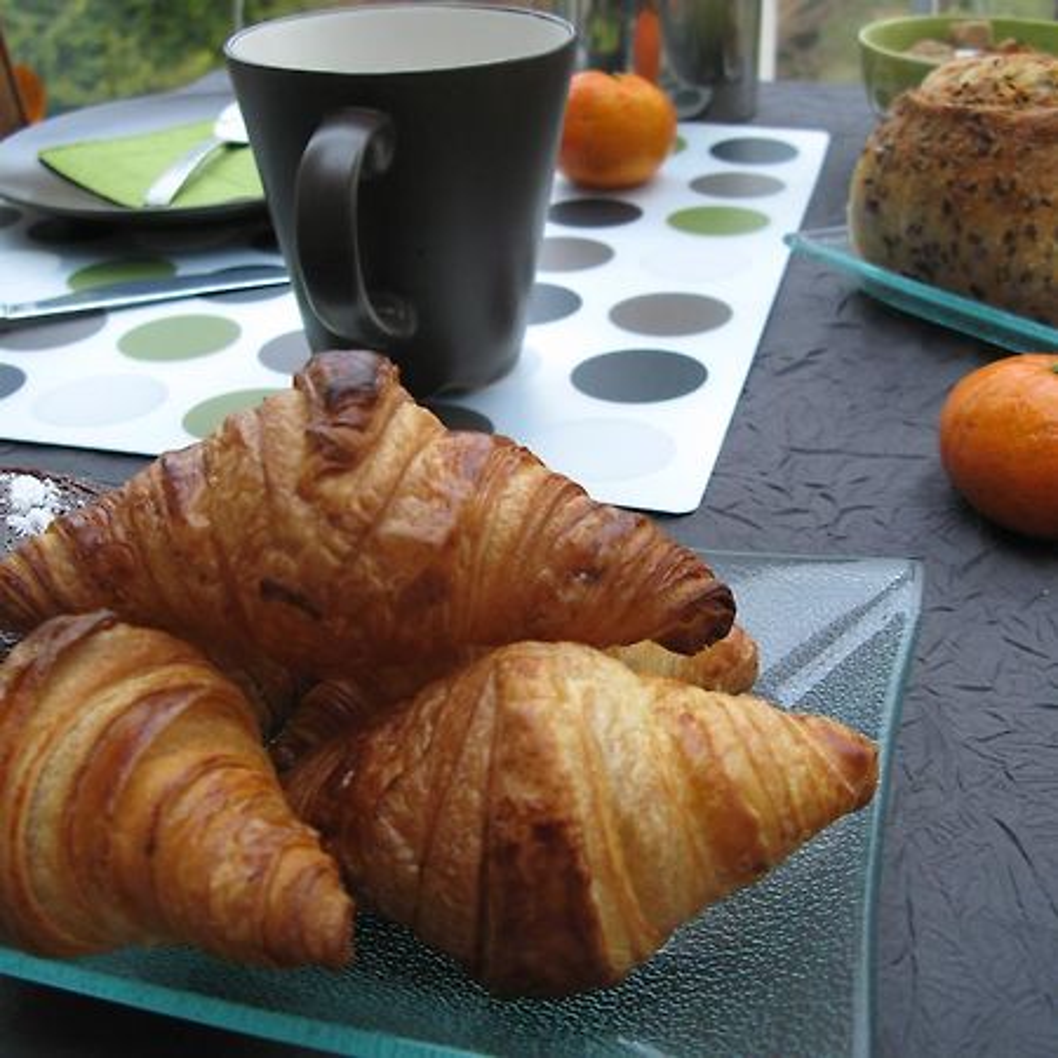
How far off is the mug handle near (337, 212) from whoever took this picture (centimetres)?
It's 61.0 centimetres away.

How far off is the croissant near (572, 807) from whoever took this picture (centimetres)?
It's 45.3 centimetres away.

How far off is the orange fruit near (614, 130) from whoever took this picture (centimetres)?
It's 86.6 centimetres away.

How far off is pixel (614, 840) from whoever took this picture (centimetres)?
It's 45.6 centimetres away.

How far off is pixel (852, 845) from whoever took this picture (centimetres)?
It's 49.1 centimetres away.

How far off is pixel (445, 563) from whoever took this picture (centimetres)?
It's 48.0 centimetres away.

